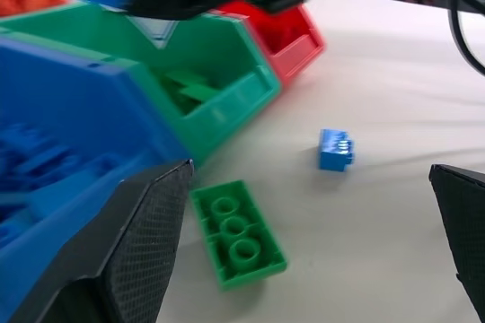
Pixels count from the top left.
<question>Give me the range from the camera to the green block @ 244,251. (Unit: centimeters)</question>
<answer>16 cm.</answer>
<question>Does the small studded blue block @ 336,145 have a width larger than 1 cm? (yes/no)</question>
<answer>Yes.</answer>
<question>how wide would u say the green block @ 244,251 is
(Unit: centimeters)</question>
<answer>3 cm.</answer>
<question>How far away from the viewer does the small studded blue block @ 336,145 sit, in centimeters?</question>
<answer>25 cm.</answer>
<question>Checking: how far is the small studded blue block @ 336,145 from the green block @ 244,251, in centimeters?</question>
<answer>11 cm.</answer>
